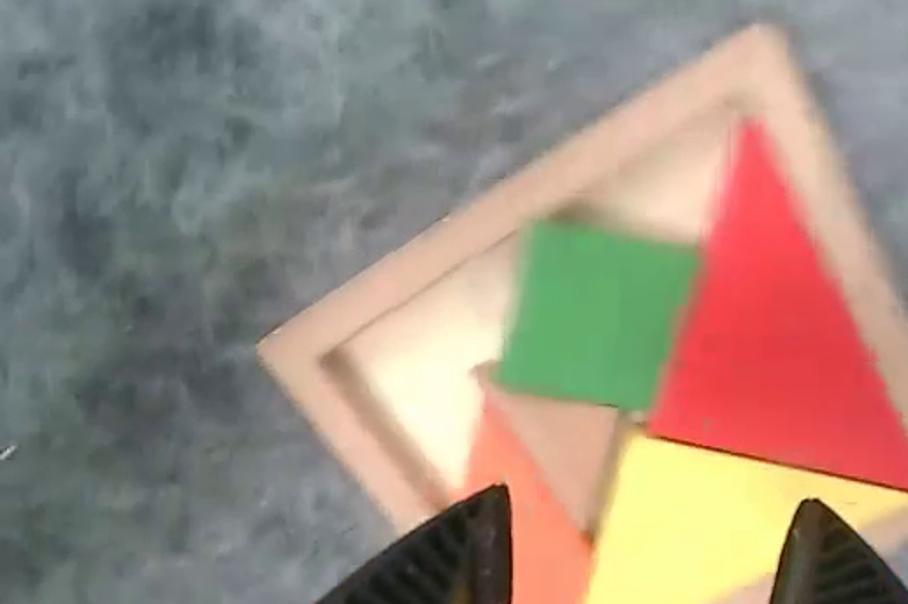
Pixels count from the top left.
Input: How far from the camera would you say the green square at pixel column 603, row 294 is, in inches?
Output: 6.7 in
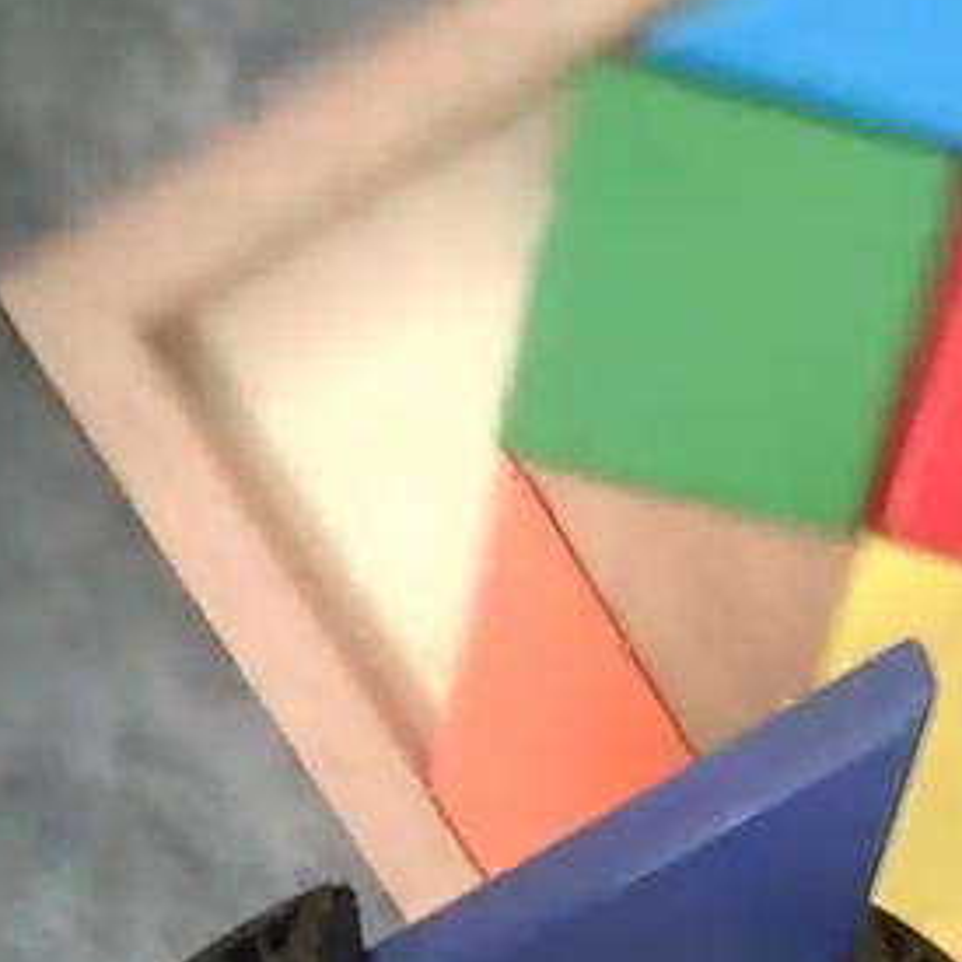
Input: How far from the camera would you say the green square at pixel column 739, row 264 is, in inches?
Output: 5.9 in
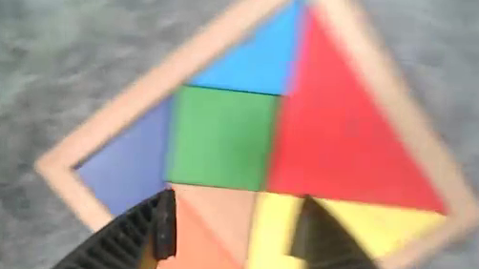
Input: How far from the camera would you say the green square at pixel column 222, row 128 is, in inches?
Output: 6.2 in
